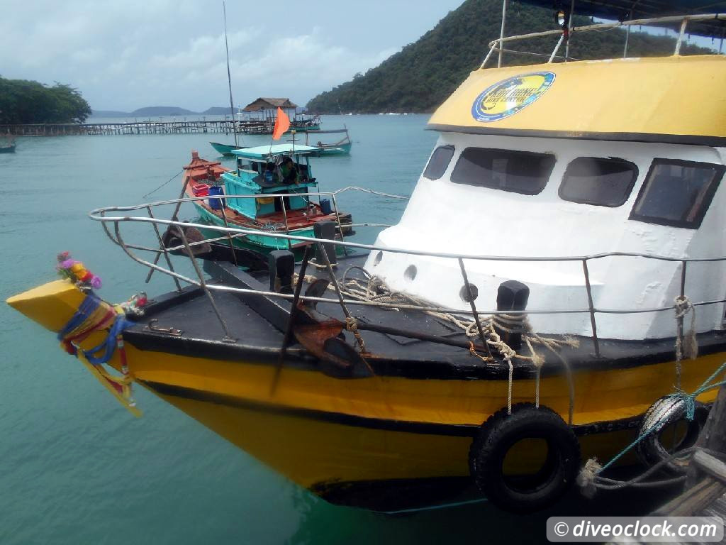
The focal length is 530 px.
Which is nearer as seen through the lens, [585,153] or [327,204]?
[585,153]

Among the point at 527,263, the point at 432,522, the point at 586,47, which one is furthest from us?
the point at 586,47

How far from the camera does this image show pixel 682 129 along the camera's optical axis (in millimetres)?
3961

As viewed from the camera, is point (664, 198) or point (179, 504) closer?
point (664, 198)

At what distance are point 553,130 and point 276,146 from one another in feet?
45.6

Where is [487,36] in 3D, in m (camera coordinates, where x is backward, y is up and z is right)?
(-41.31, 18.53, 9.78)

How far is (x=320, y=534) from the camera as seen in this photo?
16.9ft

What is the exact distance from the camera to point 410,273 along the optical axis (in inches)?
189

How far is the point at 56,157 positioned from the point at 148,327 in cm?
4919

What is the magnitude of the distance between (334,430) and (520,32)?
22779 millimetres

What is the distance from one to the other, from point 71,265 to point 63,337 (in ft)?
1.64

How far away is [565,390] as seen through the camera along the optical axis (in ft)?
12.9

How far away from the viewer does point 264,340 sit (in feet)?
12.1

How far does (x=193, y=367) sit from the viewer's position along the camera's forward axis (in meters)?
3.74

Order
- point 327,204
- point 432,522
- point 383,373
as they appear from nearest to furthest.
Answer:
point 383,373 → point 432,522 → point 327,204

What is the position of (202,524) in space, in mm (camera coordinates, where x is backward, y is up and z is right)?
(-5266, -2525, -1609)

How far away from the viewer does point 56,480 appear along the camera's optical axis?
593 cm

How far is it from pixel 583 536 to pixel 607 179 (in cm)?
273

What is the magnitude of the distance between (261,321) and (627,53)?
5.87 meters

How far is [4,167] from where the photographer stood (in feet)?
125

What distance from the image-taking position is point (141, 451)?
642 cm

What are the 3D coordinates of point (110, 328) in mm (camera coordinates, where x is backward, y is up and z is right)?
(-3643, -386, -1747)

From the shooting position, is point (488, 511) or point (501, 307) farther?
point (488, 511)
